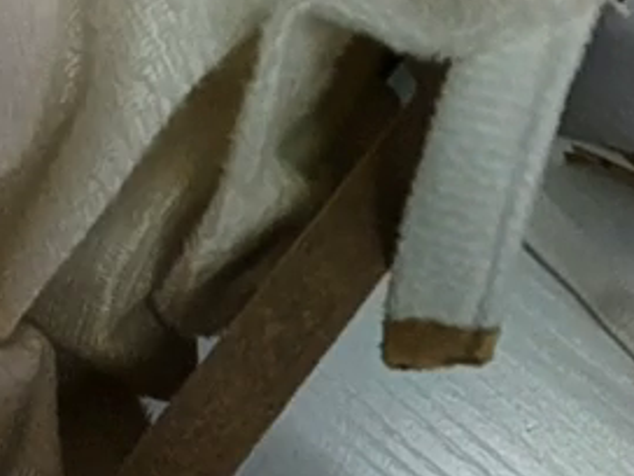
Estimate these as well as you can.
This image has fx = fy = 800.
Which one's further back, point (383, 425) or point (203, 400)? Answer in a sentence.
Point (383, 425) is further away.
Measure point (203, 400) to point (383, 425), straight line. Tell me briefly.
roughly 107 mm
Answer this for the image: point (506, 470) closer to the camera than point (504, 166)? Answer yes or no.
no
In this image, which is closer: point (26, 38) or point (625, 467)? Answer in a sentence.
Pretty sure it's point (26, 38).
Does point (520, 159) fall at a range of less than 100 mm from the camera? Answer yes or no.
yes
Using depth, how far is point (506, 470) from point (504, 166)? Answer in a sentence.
It comes to 121 mm.
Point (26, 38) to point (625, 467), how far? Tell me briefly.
approx 165 mm
